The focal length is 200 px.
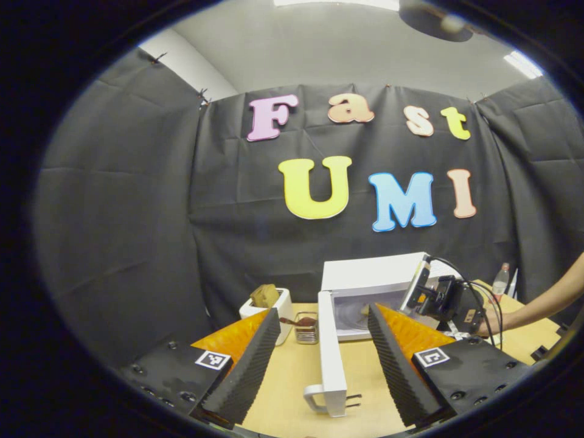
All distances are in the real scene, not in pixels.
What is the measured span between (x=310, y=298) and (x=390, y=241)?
49.6 centimetres

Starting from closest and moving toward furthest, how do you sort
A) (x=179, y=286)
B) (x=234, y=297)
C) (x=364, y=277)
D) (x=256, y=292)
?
(x=364, y=277) → (x=256, y=292) → (x=179, y=286) → (x=234, y=297)

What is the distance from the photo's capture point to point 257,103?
3.044 feet

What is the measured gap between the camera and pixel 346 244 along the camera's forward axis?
849 mm

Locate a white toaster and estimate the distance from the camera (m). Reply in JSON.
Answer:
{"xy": [285, 308], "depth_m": 0.609}

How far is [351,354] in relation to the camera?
456 mm

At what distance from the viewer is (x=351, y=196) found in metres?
0.847

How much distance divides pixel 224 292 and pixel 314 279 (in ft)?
1.580

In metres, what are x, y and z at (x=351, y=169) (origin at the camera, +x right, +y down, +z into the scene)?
(0.271, -0.267, 0.852)

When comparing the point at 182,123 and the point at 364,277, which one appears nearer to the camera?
the point at 364,277

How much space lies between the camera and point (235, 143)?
0.923 metres

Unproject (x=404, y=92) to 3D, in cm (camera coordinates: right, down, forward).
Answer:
(62.4, -88.0, 78.1)

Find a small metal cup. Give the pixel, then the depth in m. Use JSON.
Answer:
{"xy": [306, 333], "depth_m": 0.539}

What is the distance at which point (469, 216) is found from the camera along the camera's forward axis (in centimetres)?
73.6

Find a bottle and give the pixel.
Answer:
[500,281]

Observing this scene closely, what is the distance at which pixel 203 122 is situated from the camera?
928 mm

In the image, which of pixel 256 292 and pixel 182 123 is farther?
pixel 182 123

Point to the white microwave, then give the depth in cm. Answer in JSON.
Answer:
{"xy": [371, 274], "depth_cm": 54.7}

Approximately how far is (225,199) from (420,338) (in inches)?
37.14

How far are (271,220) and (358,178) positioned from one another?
0.456 m

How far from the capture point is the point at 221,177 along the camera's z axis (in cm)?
91.6
